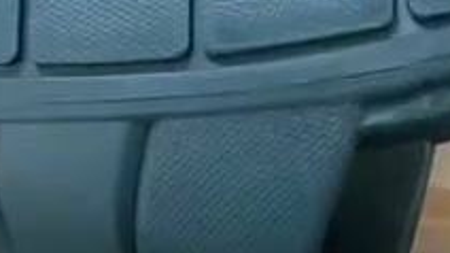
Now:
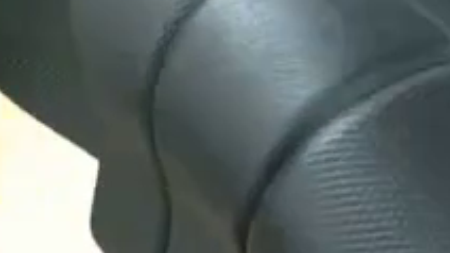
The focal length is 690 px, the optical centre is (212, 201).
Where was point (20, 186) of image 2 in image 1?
hidden
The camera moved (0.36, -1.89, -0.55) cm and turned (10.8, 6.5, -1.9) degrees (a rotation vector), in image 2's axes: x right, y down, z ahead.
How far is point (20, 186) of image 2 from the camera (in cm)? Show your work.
In image 1: hidden, so can't triangulate
Depth ≈ 23.2 cm
